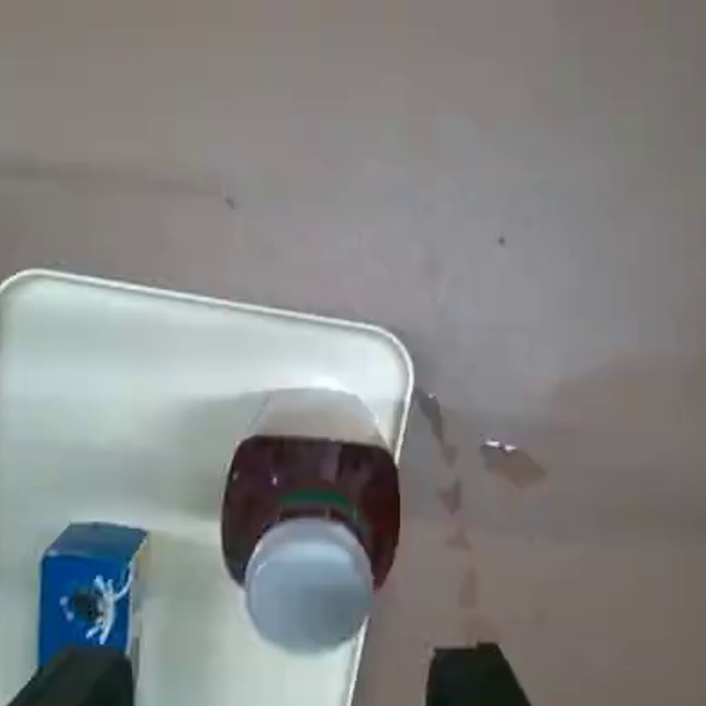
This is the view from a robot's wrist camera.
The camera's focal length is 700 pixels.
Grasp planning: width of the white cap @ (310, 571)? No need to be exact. 39 mm
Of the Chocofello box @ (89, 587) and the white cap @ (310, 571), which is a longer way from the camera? the Chocofello box
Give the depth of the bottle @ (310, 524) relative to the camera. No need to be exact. 222 mm
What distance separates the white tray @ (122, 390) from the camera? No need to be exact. 445 mm
